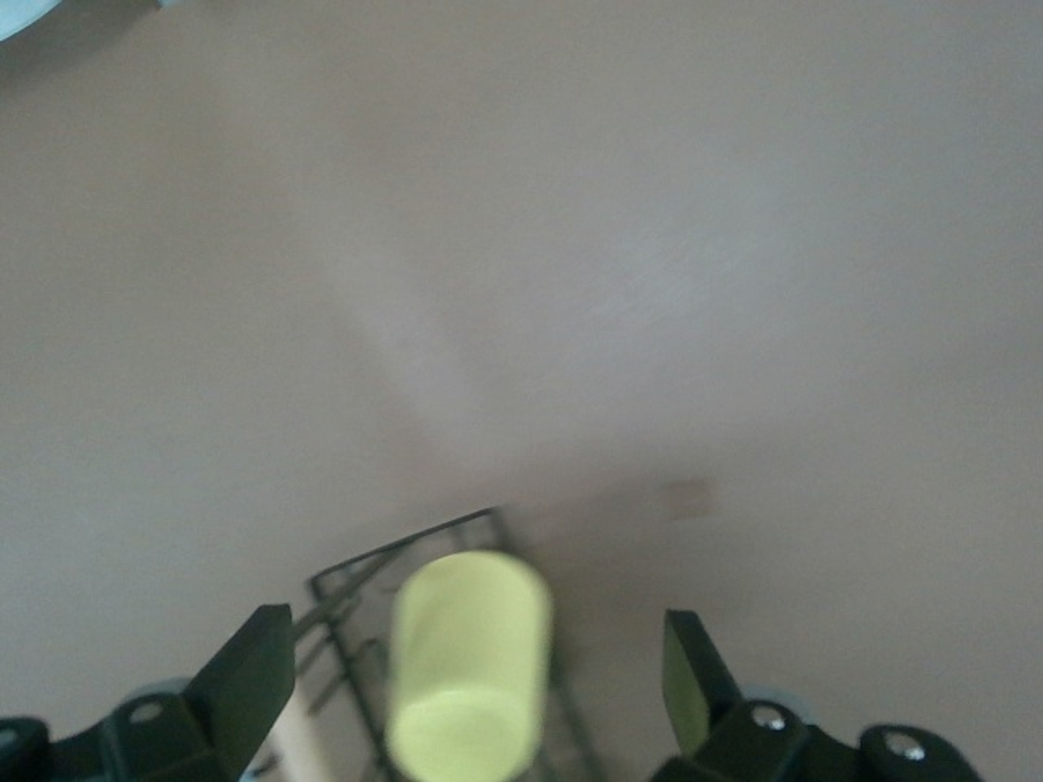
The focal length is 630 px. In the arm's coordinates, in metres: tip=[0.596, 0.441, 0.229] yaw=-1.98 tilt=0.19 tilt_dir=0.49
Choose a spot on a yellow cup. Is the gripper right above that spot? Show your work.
Yellow cup: at (471, 658)
Where the gripper would land: (560, 491)
Offset right in the image ~ -0.026 m
Offset up in the image ~ -0.051 m
Image right, in the arm's axes = (cos(yaw), sin(yaw)) = (cos(-1.98), sin(-1.98)) = (-0.398, -0.917)
Image up, in the arm's axes = (-sin(yaw), cos(yaw)) = (0.917, -0.398)
Move = offset right * image right + offset up * image up = -0.026 * (-0.398, -0.917) + (-0.051) * (0.917, -0.398) = (-0.036, 0.044) m
New position = tip + move = (0.596, 0.441) + (-0.036, 0.044) = (0.560, 0.485) m
Length of the move = sqrt((-0.036)**2 + 0.044**2) = 0.057 m
Lined up (within 0.02 m)? 0.057 >= 0.02, so no
